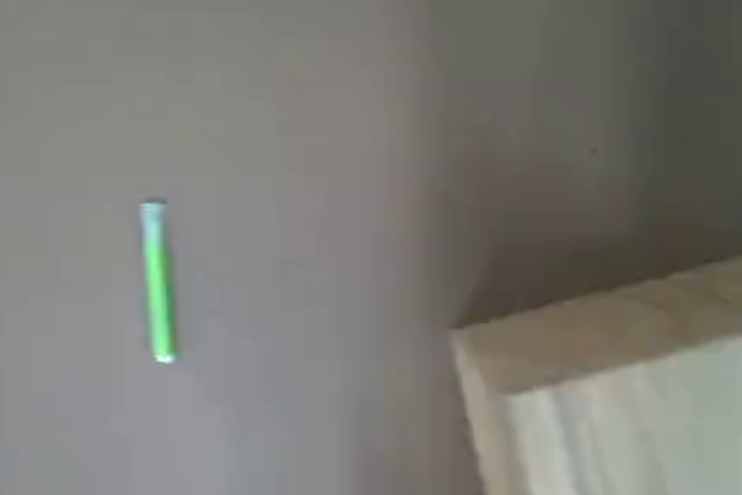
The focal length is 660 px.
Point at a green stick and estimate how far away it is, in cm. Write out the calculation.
Pixel: (157, 285)
Opposite edges: (153, 200), (164, 362)
Apparent size = sqrt((164 - 153)**2 + (362 - 200)**2) = 162 px
Actual size ~ 13.4 cm
Distance = focal length * actual size / apparent size = 660 * 13.4 / 162 = 54.6 cm
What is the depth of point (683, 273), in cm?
54.1
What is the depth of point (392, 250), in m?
0.545
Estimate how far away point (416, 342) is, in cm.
55.8
